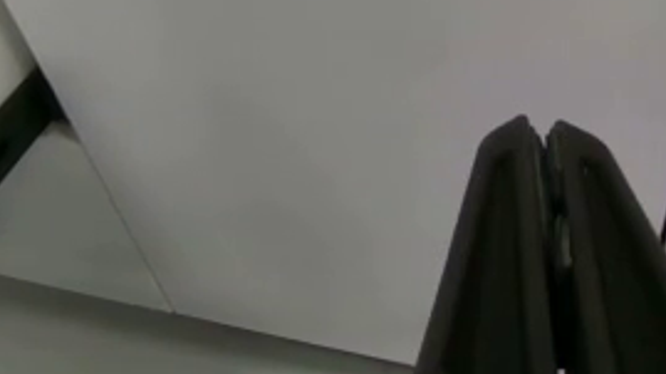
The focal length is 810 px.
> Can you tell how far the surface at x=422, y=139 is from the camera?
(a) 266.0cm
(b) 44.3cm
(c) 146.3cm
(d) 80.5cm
b
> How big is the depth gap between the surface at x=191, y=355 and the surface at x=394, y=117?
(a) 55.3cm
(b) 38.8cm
b
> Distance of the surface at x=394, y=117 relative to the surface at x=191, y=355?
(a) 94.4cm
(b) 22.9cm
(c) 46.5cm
c
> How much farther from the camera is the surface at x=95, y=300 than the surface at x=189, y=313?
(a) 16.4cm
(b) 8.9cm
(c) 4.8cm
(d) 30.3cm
a
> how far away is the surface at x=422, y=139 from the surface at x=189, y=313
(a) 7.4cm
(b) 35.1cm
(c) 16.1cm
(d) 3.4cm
b
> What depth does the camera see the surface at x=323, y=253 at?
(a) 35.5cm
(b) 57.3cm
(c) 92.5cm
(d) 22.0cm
b
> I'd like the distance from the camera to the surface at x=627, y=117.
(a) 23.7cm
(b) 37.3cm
b
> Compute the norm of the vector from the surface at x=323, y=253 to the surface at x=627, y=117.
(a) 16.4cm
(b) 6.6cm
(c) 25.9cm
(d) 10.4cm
c
